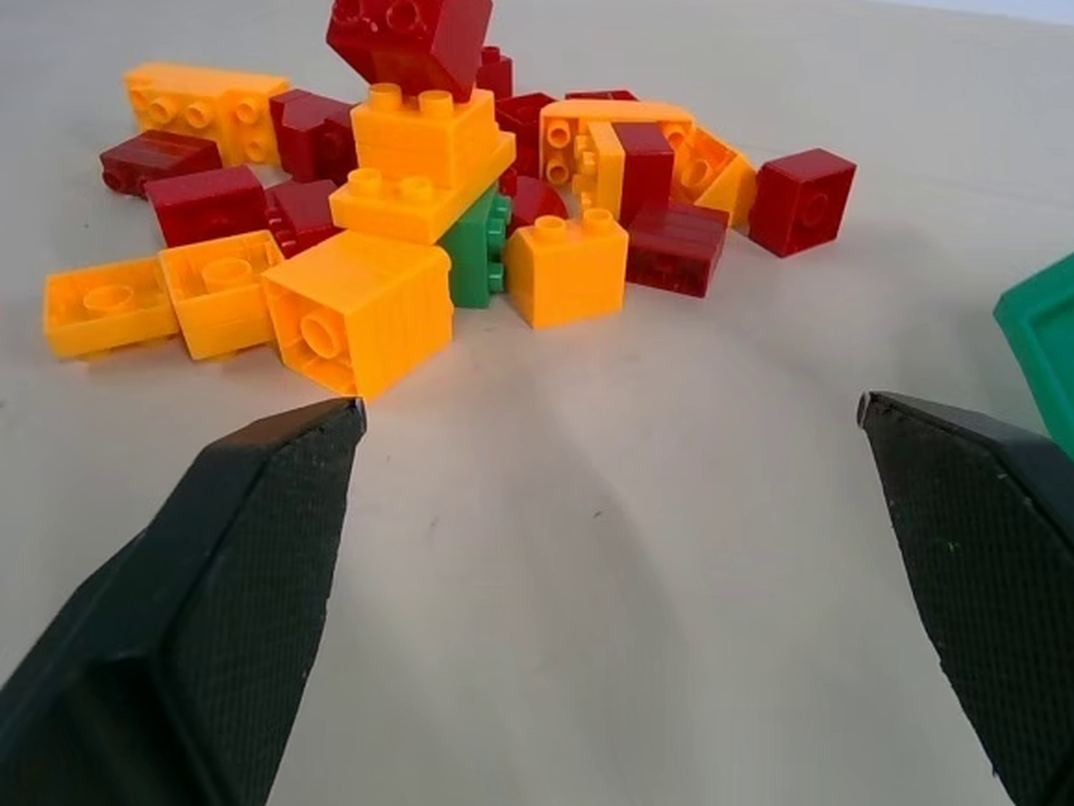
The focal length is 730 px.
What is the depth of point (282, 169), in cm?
28.2
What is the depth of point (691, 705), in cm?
14.0
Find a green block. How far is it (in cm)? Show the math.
Position in the image: (474, 239)
Edges: (468, 306), (476, 200)
Apparent span = sqrt((476 - 468)^2 + (306 - 200)^2) = 106 px
Actual span ≈ 3.2 cm
Depth = focal length * actual span / apparent span = 730 * 3.2 / 106 = 22.0 cm
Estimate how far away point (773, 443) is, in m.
0.20
